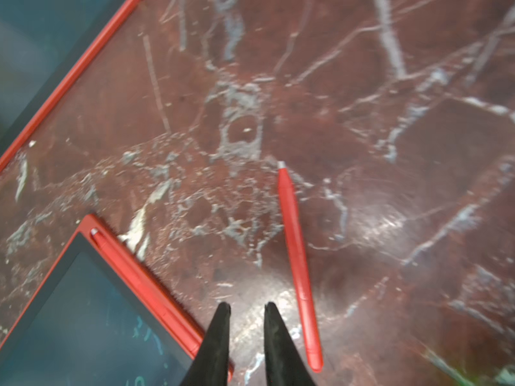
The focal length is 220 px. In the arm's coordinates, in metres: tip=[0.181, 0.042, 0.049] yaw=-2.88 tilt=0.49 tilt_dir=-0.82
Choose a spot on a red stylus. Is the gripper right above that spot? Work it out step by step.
Red stylus: at (294, 239)
Spot straight below the gripper: (262, 275)
Gap right in the picture ≈ 0.019 m
Gap up in the picture ≈ 0.024 m
Picture right, in the arm's axes = (cos(yaw), sin(yaw)) = (cos(-2.88), sin(-2.88)) = (-0.966, -0.259)
Picture up, in the arm's axes = (-sin(yaw), cos(yaw)) = (0.259, -0.966)
Move = gap right · picture right + gap up · picture up = 0.019 · (-0.966, -0.259) + 0.024 · (0.259, -0.966) = (-0.012, -0.028) m
Goal = tip + move = (0.181, 0.042) + (-0.012, -0.028) = (0.169, 0.014) m
Length of the move = √((-0.012)² + (-0.028)²) = 0.030 m
Lined up (within 0.02 m)? 0.030 ≥ 0.02, so no
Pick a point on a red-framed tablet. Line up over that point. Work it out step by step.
Red-framed tablet: at (19, 49)
Spot straight below the gripper: (262, 275)
Gap right in the picture ≈ -0.179 m
Gap up in the picture ≈ 0.143 m
Picture right, in the arm's axes = (cos(yaw), sin(yaw)) = (cos(-2.88), sin(-2.88)) = (-0.966, -0.259)
Picture up, in the arm's axes = (-sin(yaw), cos(yaw)) = (0.259, -0.966)
Move = gap right · picture right + gap up · picture up = -0.179 · (-0.966, -0.259) + 0.143 · (0.259, -0.966) = (0.210, -0.092) m
Goal = tip + move = (0.181, 0.042) + (0.210, -0.092) = (0.391, -0.050) m
Length of the move = √(0.210² + (-0.092)²) = 0.229 m
Lined up already (within 0.02 m)? 0.229 ≥ 0.02, so no
